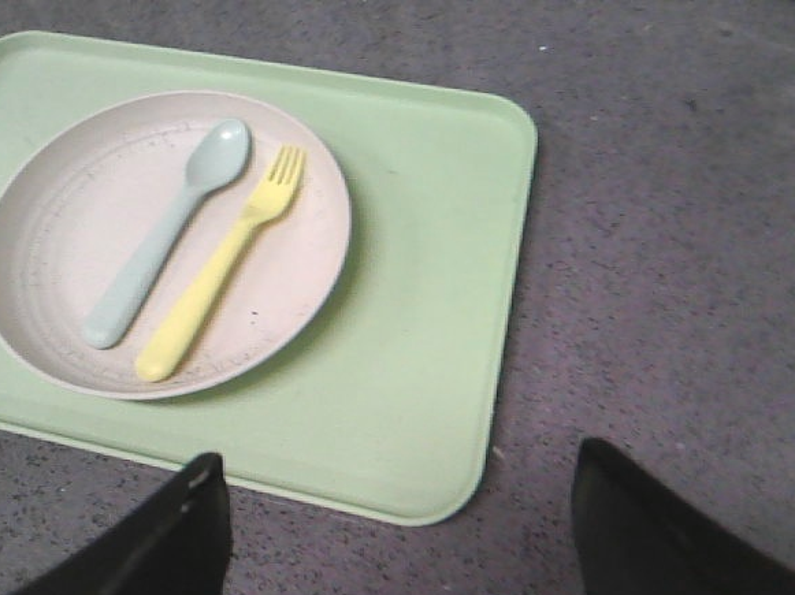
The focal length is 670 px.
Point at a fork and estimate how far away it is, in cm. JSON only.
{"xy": [159, 359], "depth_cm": 34.5}
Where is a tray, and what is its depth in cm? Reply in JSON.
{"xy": [366, 420], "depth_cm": 33.5}
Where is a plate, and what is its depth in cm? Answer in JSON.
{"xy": [70, 218], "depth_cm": 39.4}
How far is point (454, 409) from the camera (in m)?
0.335
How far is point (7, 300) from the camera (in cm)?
35.3
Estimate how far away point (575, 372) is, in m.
0.345
